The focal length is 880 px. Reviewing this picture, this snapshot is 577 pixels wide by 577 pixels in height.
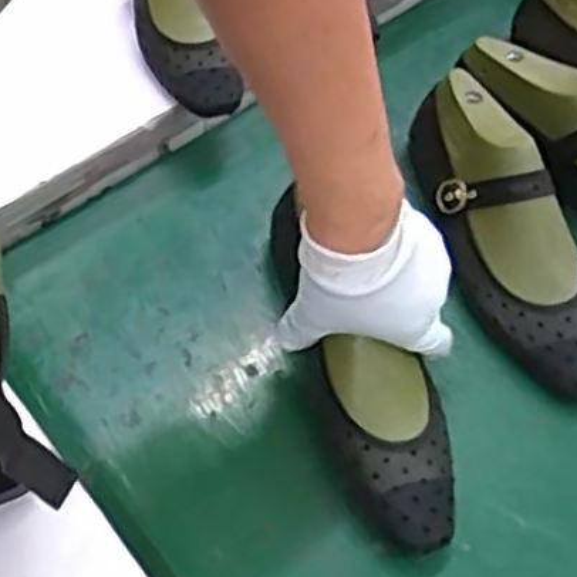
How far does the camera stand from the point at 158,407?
66.7 centimetres

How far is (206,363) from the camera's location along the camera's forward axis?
692 millimetres

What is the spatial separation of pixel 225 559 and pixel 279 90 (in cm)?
31.1

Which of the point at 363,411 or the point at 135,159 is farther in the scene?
the point at 135,159

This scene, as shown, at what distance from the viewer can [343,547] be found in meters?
0.634

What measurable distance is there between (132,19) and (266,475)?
45.3 cm

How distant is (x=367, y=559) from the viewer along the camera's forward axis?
2.088ft

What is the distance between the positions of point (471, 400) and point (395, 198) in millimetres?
207

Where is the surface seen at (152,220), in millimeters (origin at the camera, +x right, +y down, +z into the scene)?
(-119, -59, 763)

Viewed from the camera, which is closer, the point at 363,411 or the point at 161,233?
the point at 363,411

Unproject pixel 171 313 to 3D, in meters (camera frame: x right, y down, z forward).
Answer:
(-0.095, 0.019, 0.713)

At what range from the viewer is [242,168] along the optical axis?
0.828 m

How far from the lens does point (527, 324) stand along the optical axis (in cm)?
71.7

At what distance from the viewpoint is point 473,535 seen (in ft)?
2.142

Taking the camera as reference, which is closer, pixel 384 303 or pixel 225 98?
pixel 384 303

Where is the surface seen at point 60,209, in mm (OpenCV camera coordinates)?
(-202, -69, 764)

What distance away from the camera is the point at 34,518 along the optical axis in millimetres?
556

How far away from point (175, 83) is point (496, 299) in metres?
0.322

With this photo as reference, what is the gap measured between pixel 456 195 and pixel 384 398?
0.662 feet

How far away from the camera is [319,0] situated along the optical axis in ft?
1.538

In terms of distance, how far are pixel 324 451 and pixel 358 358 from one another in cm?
8.0
